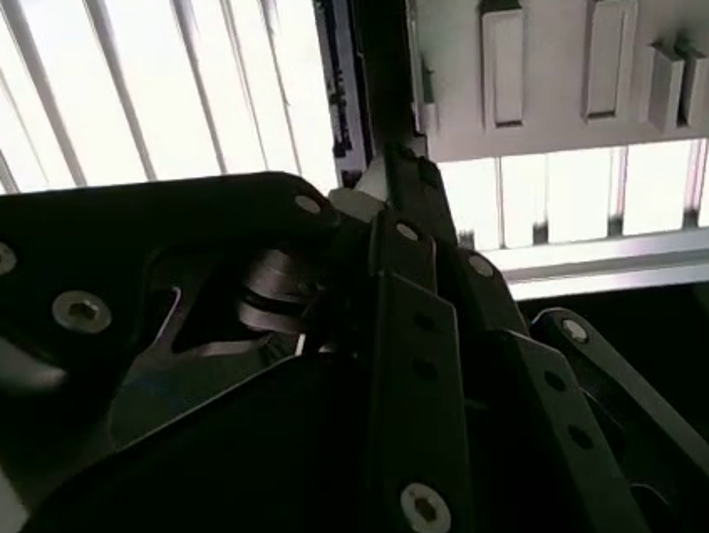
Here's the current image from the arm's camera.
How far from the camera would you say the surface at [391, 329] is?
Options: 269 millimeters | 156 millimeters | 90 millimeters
90 millimeters
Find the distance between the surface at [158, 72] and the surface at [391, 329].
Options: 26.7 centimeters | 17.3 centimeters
26.7 centimeters
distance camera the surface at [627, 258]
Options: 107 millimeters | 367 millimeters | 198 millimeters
367 millimeters
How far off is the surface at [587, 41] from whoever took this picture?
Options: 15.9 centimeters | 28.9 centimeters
28.9 centimeters
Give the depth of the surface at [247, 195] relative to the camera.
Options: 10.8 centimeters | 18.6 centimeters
10.8 centimeters
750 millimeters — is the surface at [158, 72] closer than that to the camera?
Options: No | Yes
Yes
